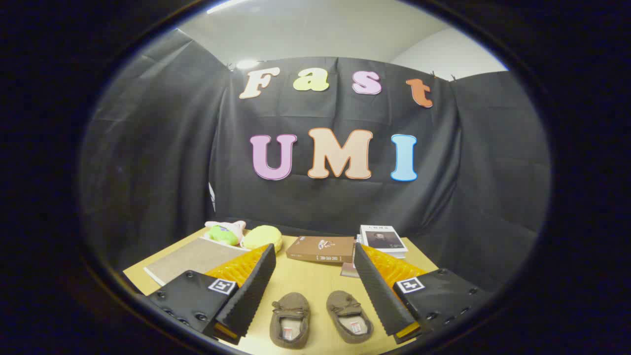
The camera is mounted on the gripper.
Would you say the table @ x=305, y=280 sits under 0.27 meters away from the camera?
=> nope
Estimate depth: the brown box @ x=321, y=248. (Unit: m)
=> 0.575 meters
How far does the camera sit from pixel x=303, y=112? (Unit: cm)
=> 87.6 centimeters
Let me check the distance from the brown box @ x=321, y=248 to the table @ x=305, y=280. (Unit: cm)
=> 16.6 centimeters
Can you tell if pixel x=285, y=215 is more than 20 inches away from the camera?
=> yep
